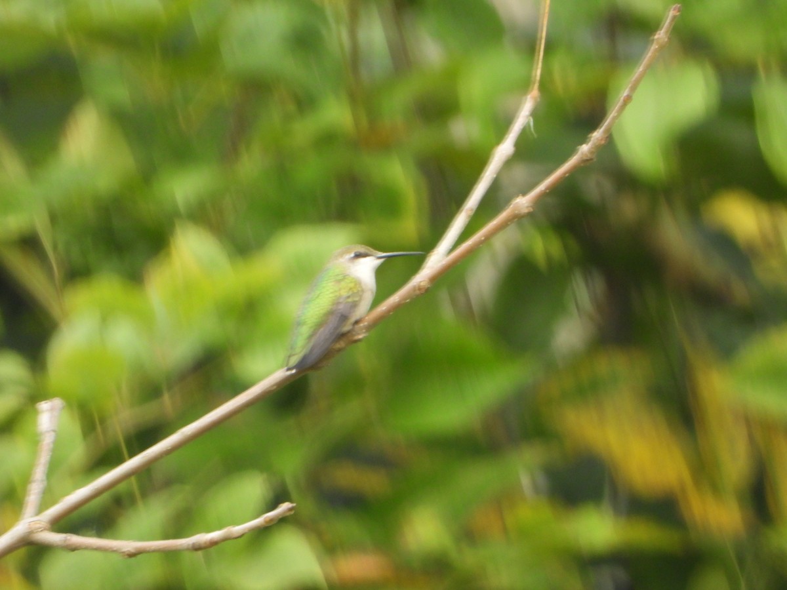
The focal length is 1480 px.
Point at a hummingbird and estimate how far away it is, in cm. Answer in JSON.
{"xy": [335, 303], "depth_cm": 56.0}
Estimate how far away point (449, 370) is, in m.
0.504
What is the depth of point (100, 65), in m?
0.569
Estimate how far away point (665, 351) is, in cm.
58.7
